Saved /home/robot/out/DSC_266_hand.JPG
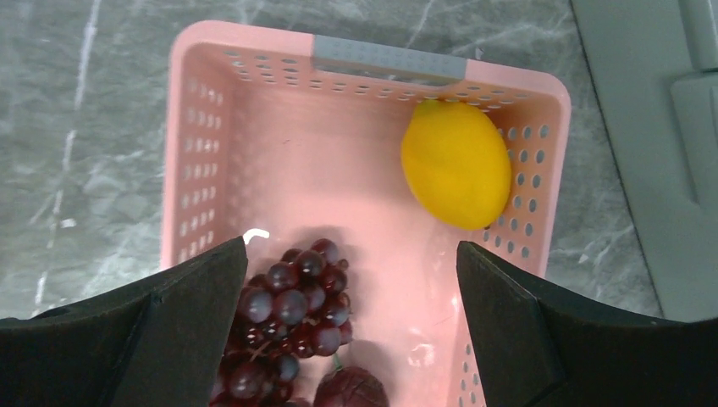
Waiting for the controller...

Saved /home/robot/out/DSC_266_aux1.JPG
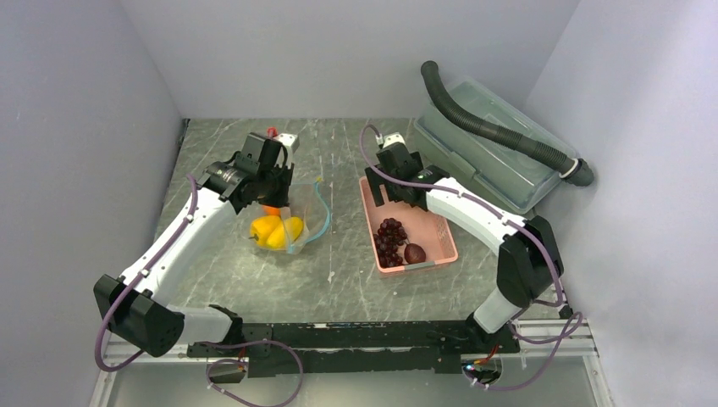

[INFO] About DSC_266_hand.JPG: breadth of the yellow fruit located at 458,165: 7 cm
